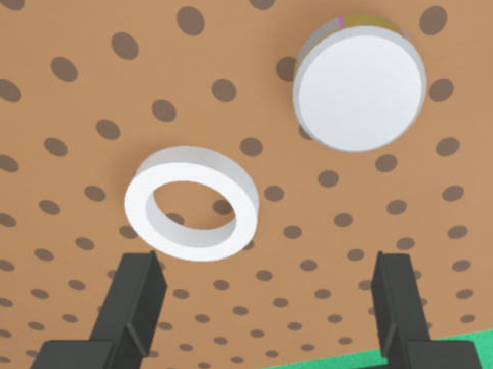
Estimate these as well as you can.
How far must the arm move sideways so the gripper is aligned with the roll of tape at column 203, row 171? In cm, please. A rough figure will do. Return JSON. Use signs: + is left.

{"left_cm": 6}

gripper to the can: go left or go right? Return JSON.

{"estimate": "right"}

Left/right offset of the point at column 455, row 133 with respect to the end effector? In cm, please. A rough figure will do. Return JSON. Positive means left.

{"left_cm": -13}

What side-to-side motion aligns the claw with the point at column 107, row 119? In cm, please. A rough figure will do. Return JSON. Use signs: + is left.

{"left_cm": 13}

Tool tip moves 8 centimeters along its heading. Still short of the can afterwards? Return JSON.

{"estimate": true}

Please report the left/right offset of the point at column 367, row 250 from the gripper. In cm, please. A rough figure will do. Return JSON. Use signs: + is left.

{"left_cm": -8}

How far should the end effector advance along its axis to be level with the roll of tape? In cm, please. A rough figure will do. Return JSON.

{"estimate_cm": 16}

